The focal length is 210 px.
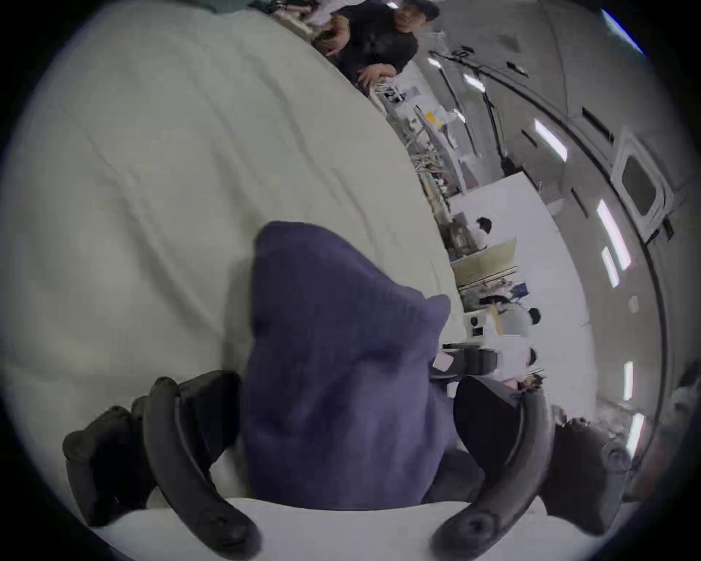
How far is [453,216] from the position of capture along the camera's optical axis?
17.144 feet

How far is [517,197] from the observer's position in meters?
4.082

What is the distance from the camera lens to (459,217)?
509.2 centimetres

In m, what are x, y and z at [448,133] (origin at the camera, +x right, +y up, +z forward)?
(0.580, 0.871, 0.936)

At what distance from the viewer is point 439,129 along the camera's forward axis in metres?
0.964

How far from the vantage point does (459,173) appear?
37.70 inches

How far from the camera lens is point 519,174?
4.107 meters

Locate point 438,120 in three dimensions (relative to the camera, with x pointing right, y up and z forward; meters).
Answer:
(0.548, 0.997, 0.964)

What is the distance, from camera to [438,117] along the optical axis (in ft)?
3.103

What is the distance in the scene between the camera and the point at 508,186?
4.309 metres

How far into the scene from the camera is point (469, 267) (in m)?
3.028
